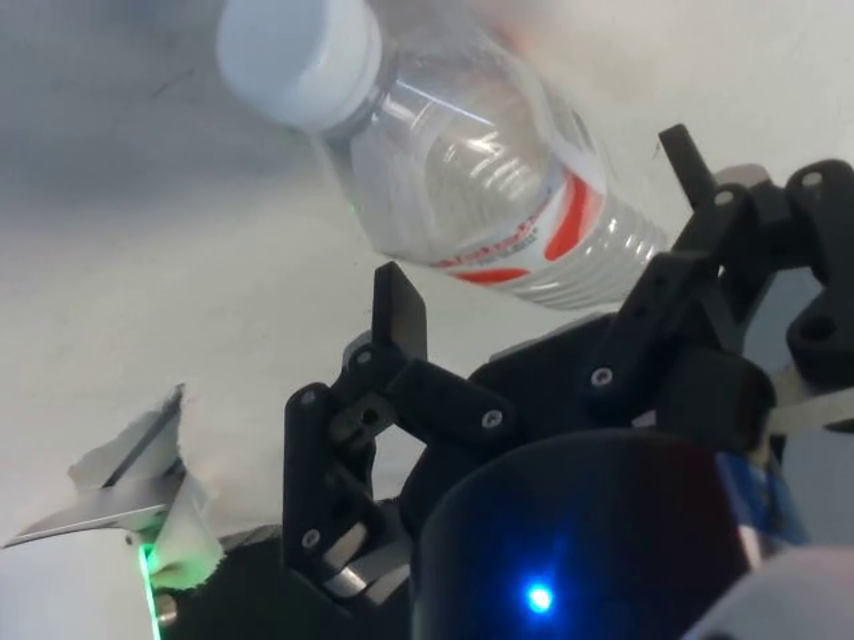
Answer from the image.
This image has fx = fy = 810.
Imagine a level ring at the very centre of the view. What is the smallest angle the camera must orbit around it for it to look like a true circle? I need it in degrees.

70

